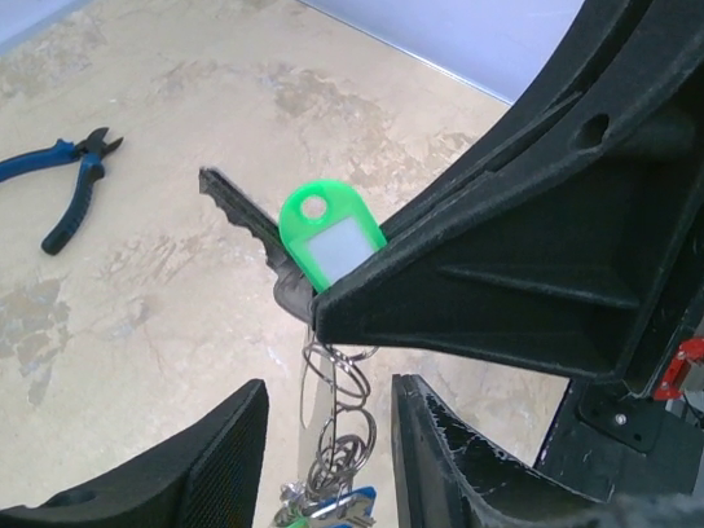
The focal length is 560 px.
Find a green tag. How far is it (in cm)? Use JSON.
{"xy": [330, 242], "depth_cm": 14.0}
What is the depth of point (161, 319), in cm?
49.1
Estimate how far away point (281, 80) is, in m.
0.662
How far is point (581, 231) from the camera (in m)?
0.136
